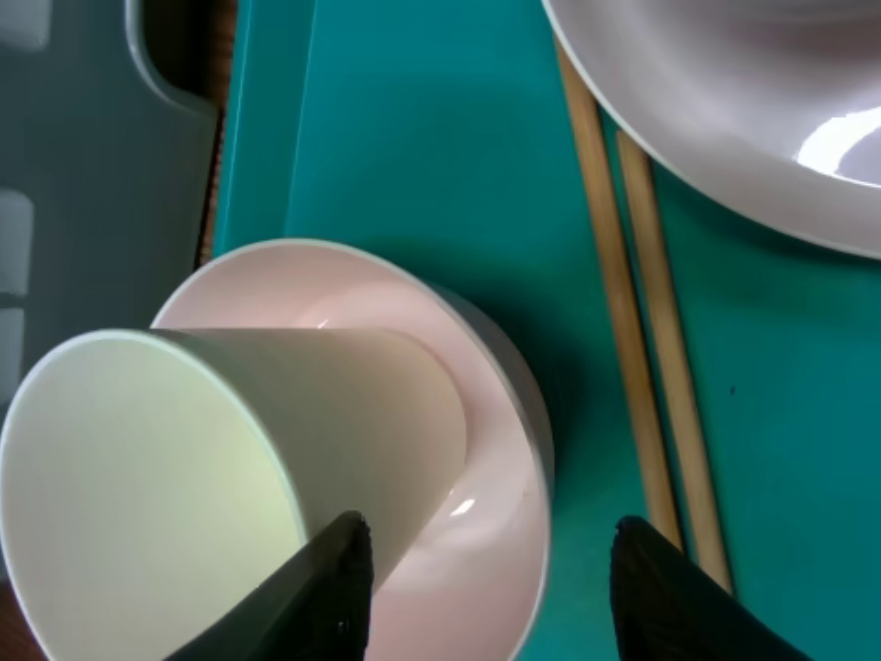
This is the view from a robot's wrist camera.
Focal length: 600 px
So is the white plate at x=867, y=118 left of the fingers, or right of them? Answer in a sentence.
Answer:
The white plate at x=867, y=118 lies to the gripper's right.
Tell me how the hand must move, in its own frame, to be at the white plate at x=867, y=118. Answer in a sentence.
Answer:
Move the gripper 3.2 in to the right, 2.3 in up and 2.6 in forward.
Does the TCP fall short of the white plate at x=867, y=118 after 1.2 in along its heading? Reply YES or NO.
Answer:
YES
